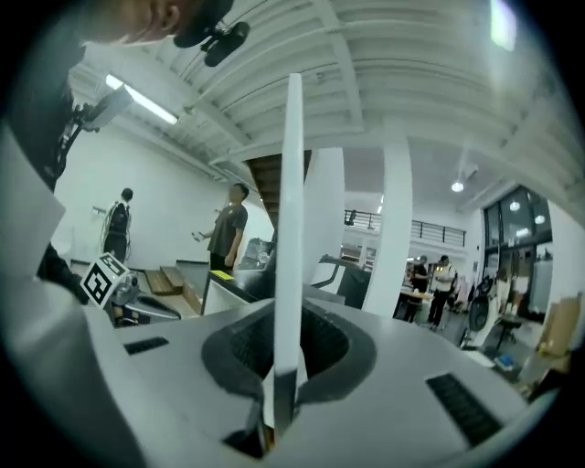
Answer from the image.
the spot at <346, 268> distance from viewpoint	1.39 metres.
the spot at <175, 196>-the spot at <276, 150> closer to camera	The spot at <276, 150>.
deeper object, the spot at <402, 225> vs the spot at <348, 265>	The spot at <348, 265>.
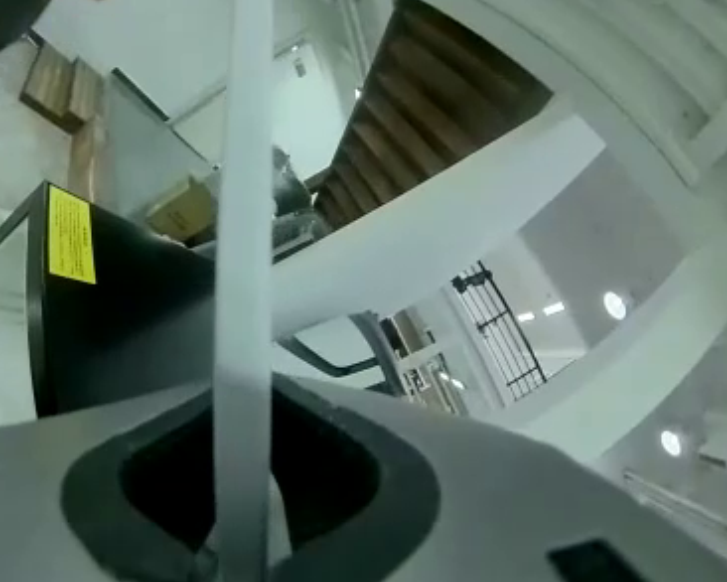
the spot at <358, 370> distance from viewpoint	1.36 metres.
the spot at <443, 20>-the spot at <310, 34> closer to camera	The spot at <443, 20>.
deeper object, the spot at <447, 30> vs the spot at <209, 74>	The spot at <209, 74>.
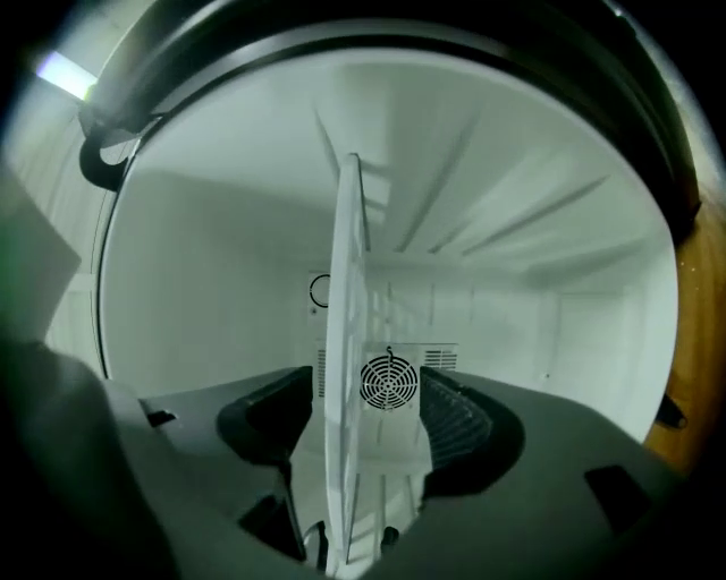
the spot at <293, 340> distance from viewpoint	0.24 metres.
